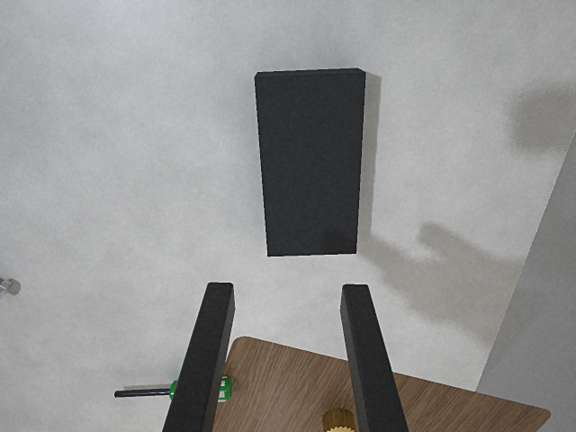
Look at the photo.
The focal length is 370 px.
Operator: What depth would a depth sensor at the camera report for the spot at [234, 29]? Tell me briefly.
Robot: It's 10.2 in away.
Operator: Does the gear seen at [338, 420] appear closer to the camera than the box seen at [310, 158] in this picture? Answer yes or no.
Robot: no
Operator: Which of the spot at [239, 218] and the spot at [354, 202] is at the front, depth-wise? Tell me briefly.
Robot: The spot at [354, 202], by the look of it.
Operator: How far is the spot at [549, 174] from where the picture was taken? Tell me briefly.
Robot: 12.1 in or so.
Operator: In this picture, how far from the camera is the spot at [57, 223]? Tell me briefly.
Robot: Approximately 12.9 in.
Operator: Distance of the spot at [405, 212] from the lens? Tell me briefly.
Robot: About 12.7 in from the camera.
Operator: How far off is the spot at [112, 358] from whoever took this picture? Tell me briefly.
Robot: Estimated at 15.8 in.
